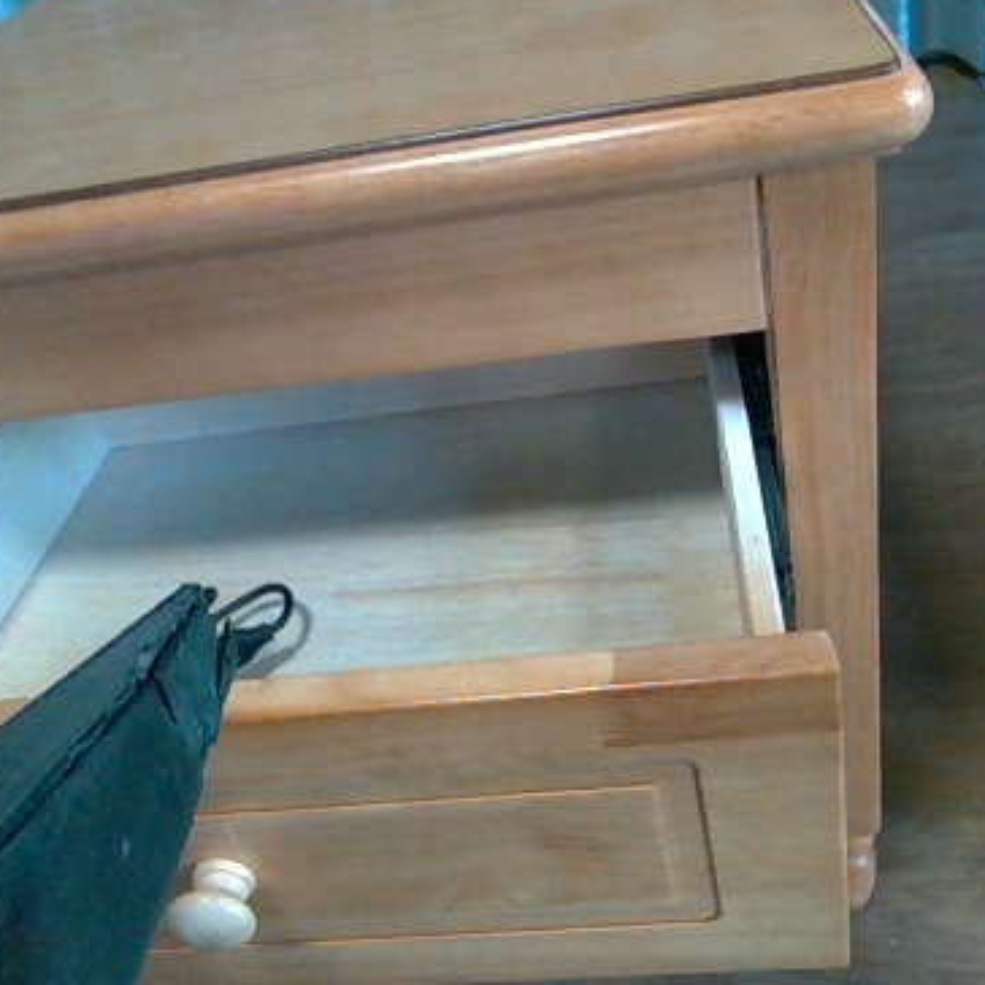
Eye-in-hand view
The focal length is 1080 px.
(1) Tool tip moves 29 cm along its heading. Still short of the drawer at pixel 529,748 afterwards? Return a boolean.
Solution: false
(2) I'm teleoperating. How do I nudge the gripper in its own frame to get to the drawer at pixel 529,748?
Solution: left by 0.013 m, down by 0.160 m, forward by 0.121 m
